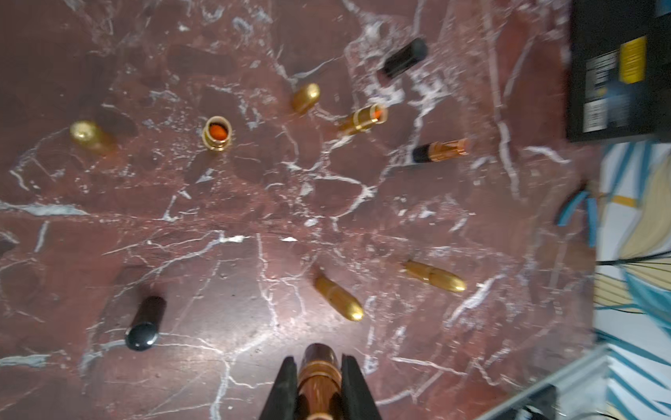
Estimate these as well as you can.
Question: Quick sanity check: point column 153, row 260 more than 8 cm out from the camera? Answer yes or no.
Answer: Yes.

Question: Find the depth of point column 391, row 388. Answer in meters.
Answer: Approximately 0.334 m.

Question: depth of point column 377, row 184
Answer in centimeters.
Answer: Approximately 30.8 cm.

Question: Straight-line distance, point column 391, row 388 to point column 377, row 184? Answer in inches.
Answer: Approximately 9.4 in.

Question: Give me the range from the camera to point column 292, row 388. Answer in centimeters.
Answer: Approximately 7.6 cm.

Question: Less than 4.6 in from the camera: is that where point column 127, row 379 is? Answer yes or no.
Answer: No.

